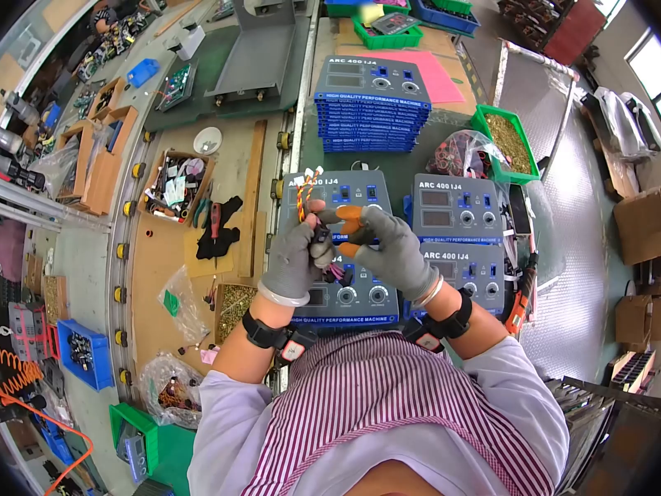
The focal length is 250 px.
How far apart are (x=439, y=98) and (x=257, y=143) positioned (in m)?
0.605

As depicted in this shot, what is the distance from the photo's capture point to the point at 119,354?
1.881 ft

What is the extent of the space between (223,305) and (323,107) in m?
0.540

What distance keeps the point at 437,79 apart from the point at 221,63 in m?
0.781

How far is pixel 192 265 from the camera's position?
649 millimetres

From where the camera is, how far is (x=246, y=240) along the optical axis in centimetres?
64.7

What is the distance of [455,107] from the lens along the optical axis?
656 mm

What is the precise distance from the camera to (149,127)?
66.9 centimetres

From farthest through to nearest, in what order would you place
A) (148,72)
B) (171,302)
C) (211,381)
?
(148,72), (171,302), (211,381)

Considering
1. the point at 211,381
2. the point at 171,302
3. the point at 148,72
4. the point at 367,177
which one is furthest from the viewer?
the point at 148,72

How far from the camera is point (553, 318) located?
1.281 meters

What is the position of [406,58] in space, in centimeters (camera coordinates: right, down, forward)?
(28.5, -69.6, 71.5)

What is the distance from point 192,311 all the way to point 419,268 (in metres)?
0.605

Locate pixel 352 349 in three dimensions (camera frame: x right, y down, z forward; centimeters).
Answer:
(3.8, 17.6, 41.5)

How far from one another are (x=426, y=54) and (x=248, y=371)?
3.690ft

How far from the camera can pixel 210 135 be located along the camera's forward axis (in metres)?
0.722

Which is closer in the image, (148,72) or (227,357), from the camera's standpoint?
(227,357)

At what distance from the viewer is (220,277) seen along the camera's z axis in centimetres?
65.3

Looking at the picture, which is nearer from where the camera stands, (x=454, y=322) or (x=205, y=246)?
(x=454, y=322)

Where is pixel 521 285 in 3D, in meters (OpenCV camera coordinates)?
(0.514, 0.101, 0.534)

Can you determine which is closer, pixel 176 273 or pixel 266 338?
pixel 266 338

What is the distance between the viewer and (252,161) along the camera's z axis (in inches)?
27.08

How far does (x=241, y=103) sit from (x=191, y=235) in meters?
0.428
